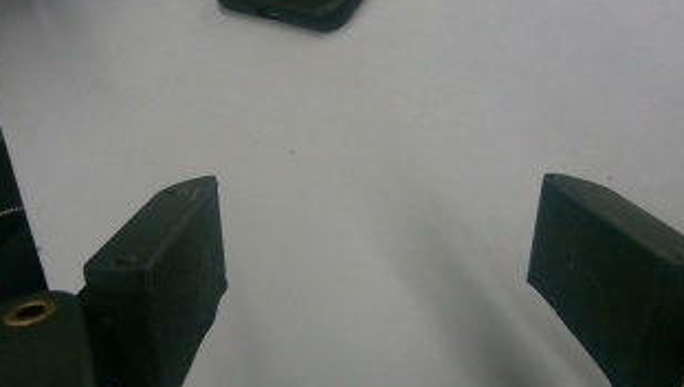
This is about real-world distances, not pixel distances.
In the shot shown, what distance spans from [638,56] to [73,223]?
232 mm

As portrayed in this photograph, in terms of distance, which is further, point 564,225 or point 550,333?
point 550,333

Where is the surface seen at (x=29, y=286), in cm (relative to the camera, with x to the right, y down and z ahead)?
(-13.4, 4.0, 20.4)

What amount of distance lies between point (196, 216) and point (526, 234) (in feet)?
0.348

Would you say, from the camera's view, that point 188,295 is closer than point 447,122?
Yes

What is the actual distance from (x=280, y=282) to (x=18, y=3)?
278 mm

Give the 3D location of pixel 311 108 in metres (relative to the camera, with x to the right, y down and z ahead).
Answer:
(-0.013, -0.035, 0.199)

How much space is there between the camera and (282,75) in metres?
0.212

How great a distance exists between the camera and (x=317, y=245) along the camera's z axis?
168mm

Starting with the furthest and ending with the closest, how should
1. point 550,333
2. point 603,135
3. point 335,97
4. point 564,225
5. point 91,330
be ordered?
point 335,97, point 603,135, point 550,333, point 564,225, point 91,330

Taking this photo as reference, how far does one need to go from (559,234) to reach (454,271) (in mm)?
57

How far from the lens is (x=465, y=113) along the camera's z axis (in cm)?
17.7

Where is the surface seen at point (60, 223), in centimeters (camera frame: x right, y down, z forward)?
(-12.3, 1.3, 20.8)

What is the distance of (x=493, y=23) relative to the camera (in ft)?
0.636

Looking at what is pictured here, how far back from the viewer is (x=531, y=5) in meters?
0.193

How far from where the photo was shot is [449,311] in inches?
5.71

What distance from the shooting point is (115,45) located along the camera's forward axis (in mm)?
258

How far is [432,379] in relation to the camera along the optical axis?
0.449ft

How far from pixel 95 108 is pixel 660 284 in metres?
0.244

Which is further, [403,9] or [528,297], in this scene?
[403,9]

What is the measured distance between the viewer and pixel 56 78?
25.8 centimetres

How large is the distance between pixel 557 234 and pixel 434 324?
59mm

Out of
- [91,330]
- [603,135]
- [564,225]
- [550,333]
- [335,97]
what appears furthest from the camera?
[335,97]
